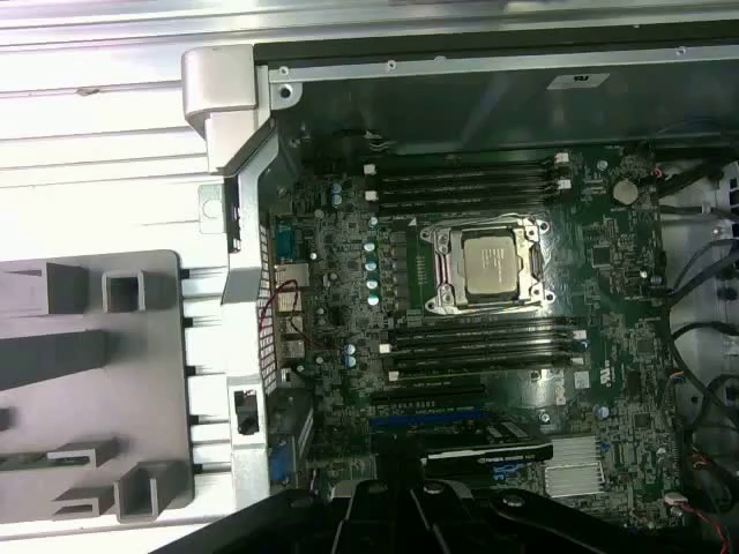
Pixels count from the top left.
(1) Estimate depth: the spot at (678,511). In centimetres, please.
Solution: 35.5 cm
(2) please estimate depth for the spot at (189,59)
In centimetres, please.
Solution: 21.1 cm
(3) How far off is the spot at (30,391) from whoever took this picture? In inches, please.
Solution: 14.2 in
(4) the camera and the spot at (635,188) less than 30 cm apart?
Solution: no
